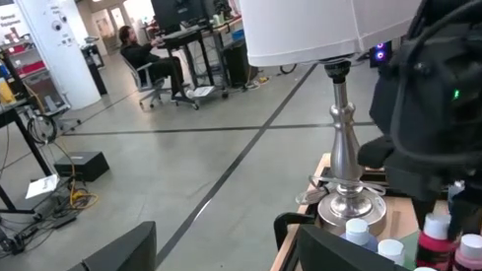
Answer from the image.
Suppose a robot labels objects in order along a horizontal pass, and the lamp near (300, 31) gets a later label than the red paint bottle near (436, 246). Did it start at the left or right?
Right
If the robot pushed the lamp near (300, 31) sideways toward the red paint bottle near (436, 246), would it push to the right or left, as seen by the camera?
Right
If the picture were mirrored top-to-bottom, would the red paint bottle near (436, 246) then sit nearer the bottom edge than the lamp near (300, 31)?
No
